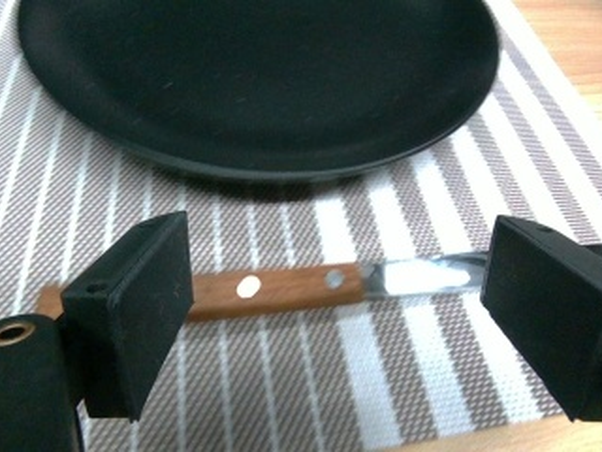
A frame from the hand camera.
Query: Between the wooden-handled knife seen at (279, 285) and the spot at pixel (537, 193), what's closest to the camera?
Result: The wooden-handled knife seen at (279, 285) is nearer the lens.
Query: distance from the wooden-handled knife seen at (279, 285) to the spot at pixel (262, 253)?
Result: Somewhere around 2.2 centimetres.
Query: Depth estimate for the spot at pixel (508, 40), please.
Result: The depth is 23.5 centimetres.
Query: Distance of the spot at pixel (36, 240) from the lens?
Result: Maybe 14.4 centimetres.
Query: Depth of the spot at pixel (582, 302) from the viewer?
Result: It's 7.1 centimetres away.
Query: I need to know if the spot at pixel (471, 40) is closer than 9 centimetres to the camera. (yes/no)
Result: No
